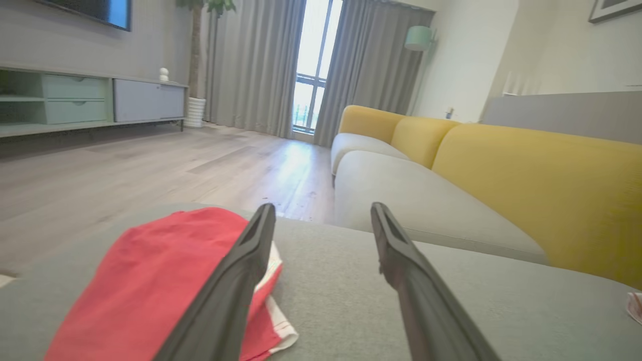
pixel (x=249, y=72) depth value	3.40m.
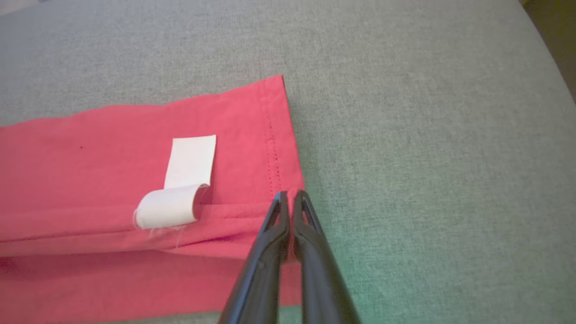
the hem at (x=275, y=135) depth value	0.14m.
